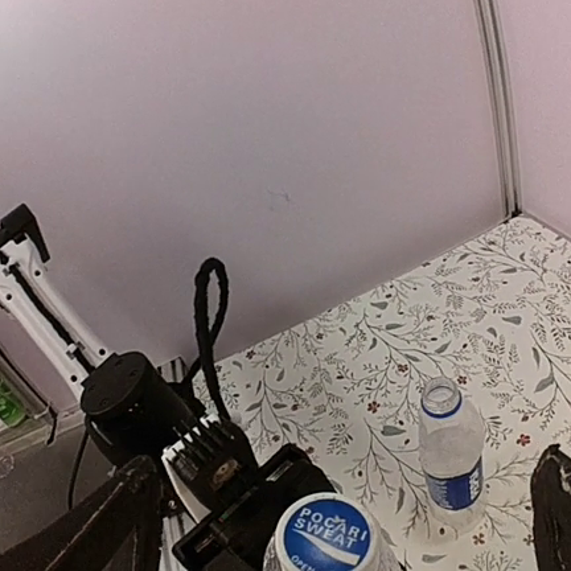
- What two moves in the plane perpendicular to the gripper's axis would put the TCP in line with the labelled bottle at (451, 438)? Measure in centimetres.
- 8.4 cm to the right, 17.6 cm down.
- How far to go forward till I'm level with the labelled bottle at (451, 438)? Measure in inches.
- 6.4 in.
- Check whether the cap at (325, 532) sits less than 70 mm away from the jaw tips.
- Yes.
